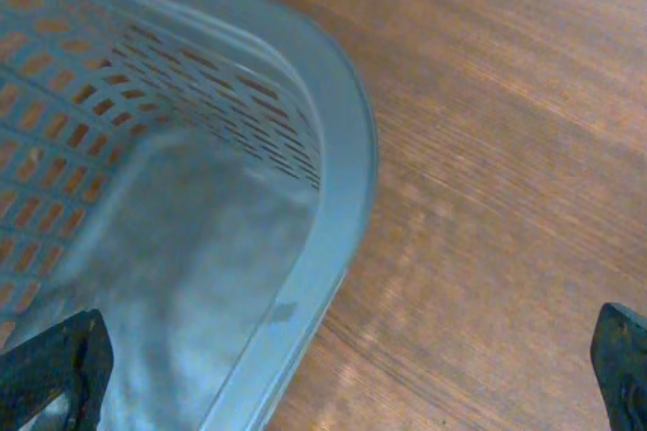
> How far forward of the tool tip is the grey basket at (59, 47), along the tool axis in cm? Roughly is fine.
26 cm.
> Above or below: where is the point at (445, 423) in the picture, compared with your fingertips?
Below.
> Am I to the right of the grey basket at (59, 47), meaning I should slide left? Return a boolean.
True
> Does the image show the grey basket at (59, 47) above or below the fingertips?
Above.
